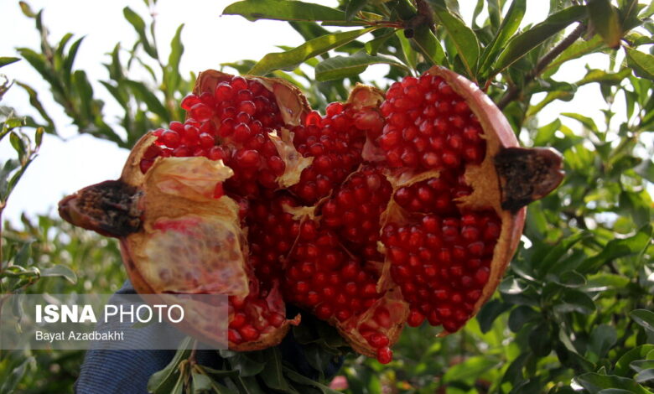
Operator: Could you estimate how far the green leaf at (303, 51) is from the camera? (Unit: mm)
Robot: 348 mm
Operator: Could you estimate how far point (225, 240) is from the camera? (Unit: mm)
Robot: 319 mm
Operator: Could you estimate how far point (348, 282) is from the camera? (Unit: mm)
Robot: 337 mm
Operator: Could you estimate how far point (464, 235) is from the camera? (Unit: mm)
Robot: 317 mm
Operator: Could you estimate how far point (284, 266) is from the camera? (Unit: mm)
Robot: 343 mm
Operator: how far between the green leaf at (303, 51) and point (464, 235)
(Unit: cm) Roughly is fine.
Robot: 10 cm
